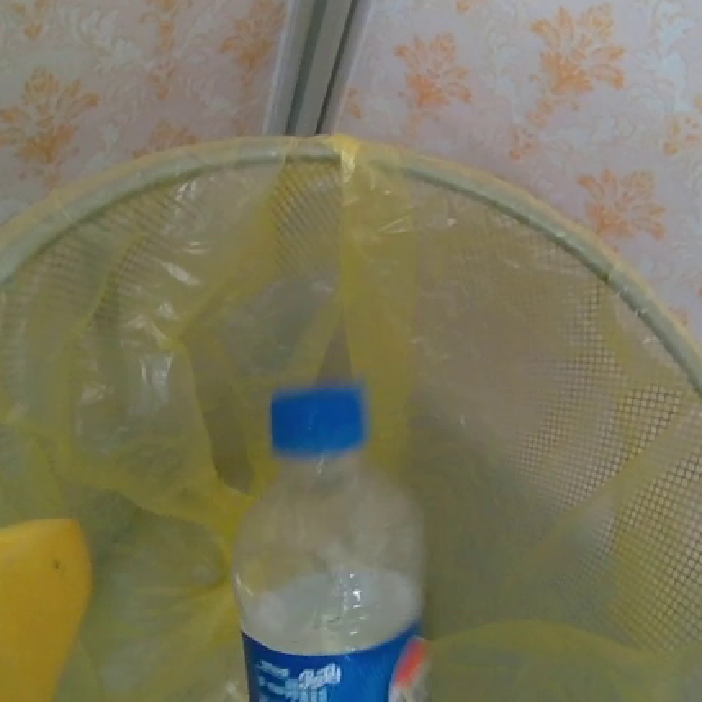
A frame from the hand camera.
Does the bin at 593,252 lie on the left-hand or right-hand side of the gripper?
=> right
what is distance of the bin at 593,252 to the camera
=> 25.5 cm
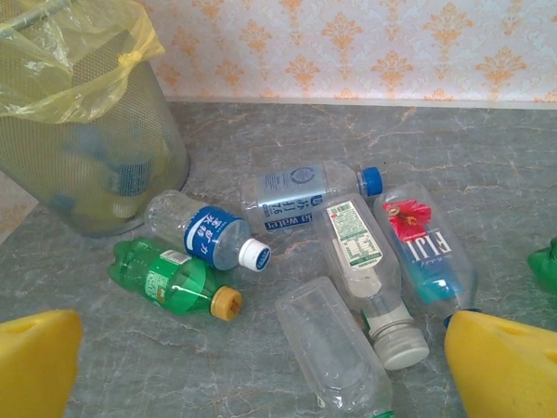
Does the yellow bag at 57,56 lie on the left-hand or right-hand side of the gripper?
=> left
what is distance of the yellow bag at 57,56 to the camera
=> 31.5 cm
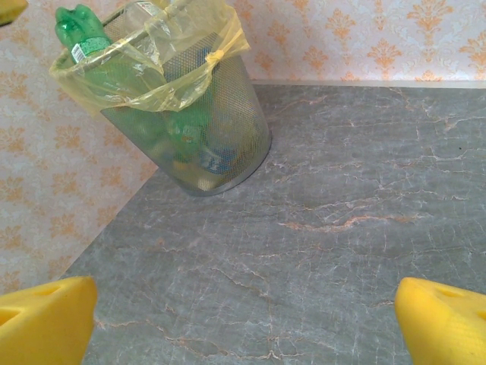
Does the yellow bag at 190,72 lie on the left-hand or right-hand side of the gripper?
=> left
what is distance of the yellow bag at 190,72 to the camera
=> 35.2 cm
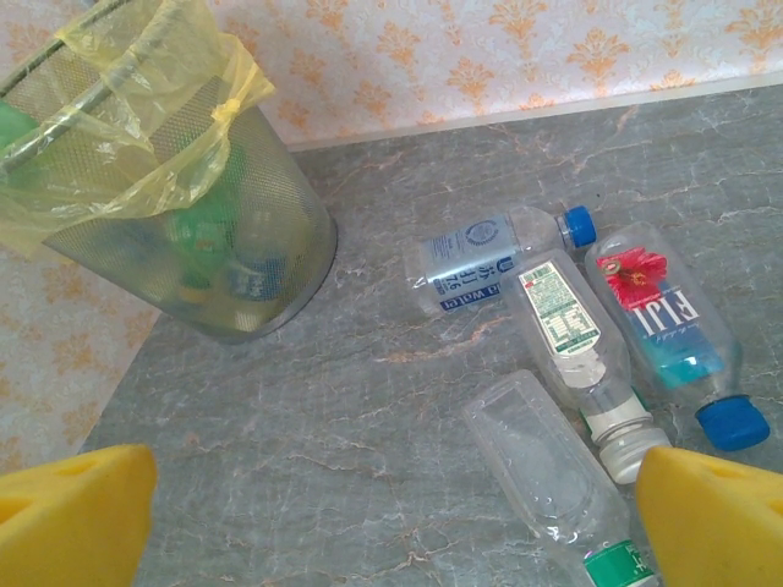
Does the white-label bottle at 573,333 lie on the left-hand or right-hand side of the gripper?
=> right
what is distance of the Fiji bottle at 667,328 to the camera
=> 29.8 cm
